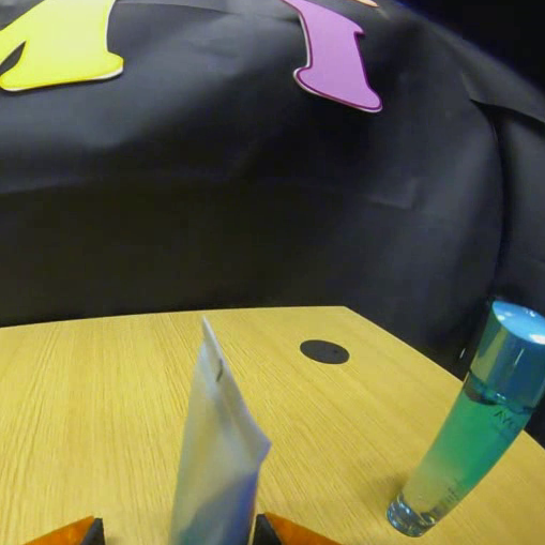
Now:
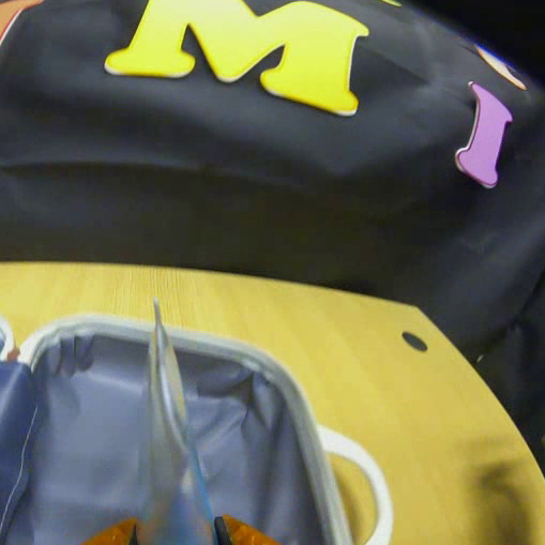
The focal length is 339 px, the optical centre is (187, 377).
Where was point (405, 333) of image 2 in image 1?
[308, 343]
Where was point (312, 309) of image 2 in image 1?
[126, 341]
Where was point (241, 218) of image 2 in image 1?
[9, 245]
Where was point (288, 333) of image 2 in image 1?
[54, 383]
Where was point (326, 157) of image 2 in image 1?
[94, 132]
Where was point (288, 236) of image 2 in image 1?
[80, 249]
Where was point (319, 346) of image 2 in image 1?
[100, 394]
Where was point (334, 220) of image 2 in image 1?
[139, 208]
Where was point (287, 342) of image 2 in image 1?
[40, 397]
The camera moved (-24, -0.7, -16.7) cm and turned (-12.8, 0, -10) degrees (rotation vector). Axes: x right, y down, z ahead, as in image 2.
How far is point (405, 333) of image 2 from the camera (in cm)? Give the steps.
Same point in image 1: (308, 343)
Lens distortion: too large to triangulate
Estimated depth ~ 50.2 cm
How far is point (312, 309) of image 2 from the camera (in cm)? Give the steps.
Same point in image 1: (126, 341)
Lens distortion: too large to triangulate
Estimated depth ~ 48.9 cm
